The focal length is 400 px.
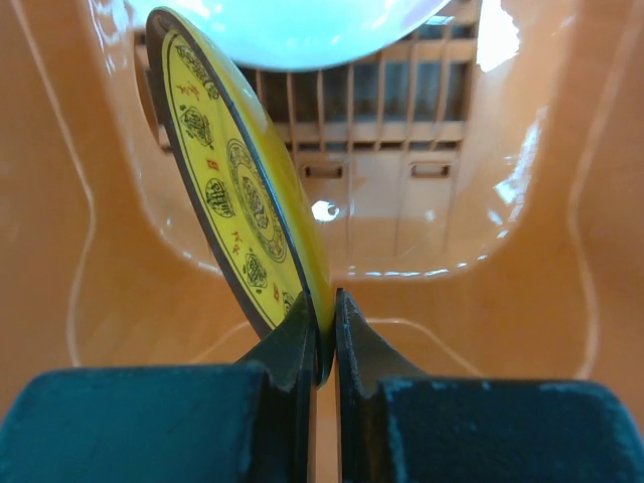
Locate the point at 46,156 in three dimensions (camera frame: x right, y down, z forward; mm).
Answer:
(-128, -41, 177)

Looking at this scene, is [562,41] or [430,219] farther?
[430,219]

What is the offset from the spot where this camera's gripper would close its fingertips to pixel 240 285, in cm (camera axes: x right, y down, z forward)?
(-4.2, 0.0, 4.2)

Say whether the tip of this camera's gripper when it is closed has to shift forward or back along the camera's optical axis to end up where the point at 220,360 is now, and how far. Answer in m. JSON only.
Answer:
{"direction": "forward", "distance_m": 0.075}

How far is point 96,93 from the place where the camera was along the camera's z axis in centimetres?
20.5

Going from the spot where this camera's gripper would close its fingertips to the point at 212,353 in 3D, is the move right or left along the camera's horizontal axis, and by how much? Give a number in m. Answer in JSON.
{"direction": "left", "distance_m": 0.066}

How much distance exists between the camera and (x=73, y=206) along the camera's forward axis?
19.5 cm

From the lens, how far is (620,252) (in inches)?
6.68

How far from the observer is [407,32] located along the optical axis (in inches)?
7.18

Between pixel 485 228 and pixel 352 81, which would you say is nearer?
pixel 352 81

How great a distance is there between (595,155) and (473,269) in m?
0.103

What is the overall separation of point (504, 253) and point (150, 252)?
0.731 feet

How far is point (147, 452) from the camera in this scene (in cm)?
3.0

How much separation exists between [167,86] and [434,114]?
13.6 cm

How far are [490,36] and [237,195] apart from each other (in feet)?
0.481

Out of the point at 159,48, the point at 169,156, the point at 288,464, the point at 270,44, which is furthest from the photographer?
the point at 169,156

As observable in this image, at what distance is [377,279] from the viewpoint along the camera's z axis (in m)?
0.272

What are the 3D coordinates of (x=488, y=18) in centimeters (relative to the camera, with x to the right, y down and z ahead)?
(7.7, -11.1, 19.0)

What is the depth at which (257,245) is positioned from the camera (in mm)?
180

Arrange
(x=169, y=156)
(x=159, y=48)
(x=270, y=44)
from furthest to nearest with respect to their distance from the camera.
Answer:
(x=169, y=156) > (x=270, y=44) > (x=159, y=48)

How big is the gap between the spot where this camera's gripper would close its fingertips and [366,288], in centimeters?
12.3

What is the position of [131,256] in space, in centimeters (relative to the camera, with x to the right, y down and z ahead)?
(-11.6, 0.5, 23.0)

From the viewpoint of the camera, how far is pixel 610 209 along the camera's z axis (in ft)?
0.575

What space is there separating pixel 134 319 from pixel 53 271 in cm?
4.7

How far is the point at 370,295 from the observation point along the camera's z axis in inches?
10.46

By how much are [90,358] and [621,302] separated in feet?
0.793

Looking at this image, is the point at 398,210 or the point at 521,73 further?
the point at 398,210
